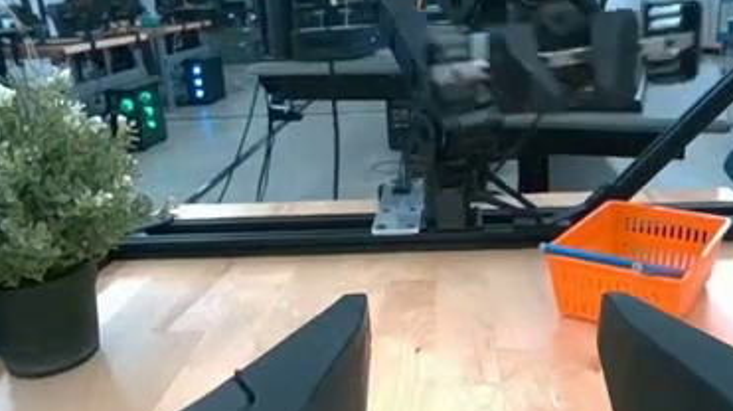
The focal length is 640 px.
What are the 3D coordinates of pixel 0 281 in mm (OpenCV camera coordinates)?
(-239, 50, 445)

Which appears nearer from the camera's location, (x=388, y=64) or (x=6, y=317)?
(x=6, y=317)

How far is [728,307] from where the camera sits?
1.627 ft

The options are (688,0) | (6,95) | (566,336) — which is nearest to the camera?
(688,0)

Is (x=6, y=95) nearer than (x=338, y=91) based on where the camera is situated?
Yes

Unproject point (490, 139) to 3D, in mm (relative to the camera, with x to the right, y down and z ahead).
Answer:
(128, -67, 640)

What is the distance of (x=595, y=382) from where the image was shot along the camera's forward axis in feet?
1.380

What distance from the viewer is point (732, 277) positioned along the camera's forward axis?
0.545 m

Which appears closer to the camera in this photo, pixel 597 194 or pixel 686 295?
pixel 686 295

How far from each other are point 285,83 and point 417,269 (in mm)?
611

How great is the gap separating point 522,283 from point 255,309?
0.785 ft

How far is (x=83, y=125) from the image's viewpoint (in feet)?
1.503

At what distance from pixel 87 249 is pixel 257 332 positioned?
0.144 meters

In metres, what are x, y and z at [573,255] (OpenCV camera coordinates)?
(0.166, 0.040, 0.495)

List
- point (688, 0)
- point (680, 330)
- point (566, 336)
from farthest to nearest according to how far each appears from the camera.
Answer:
point (566, 336) → point (688, 0) → point (680, 330)

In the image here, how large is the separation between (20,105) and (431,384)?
0.329 metres

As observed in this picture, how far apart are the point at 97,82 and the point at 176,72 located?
59.8 centimetres

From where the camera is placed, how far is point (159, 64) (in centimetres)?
494.6

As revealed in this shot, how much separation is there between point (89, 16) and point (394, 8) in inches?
174.04

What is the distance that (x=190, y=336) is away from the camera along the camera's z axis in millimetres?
533

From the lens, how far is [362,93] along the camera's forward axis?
3.525 feet

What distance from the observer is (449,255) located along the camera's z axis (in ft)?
2.121

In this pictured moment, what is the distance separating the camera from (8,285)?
1.476 feet
